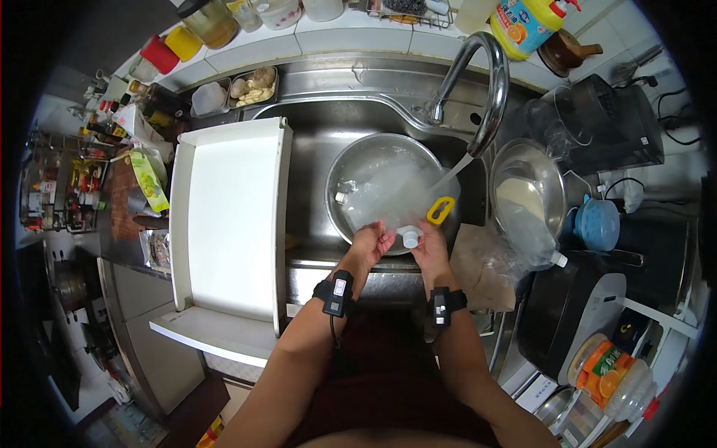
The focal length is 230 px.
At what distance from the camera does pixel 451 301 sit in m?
0.356

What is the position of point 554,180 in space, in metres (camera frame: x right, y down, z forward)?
(0.470, -0.124, 0.423)

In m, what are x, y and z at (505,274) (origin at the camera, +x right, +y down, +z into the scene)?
(0.328, 0.107, 0.468)

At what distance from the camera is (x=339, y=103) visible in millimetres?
499

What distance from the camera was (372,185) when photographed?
0.581 metres

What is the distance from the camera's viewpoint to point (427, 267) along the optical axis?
43.0 cm

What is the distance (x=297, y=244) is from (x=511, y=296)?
63.1cm

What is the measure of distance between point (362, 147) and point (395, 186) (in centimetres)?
13.5

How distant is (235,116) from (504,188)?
69.0 cm

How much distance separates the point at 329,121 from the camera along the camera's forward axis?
62.3 centimetres

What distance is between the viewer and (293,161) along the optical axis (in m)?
0.685

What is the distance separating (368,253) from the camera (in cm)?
43.1

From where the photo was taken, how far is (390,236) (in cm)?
48.8

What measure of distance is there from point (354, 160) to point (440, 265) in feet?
1.182

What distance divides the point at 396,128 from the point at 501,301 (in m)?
0.533

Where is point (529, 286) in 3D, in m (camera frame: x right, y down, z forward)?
(0.416, 0.146, 0.468)

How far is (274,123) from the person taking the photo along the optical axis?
39.6 cm
